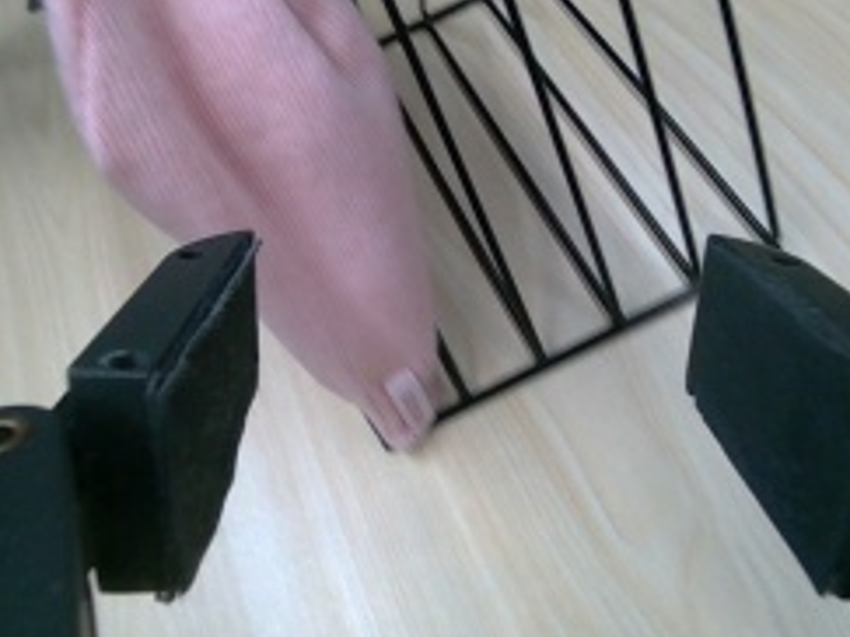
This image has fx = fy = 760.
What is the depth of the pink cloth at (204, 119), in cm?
17.9
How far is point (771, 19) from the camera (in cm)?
33.4
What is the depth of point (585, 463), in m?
0.256
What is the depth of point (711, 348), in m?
0.100
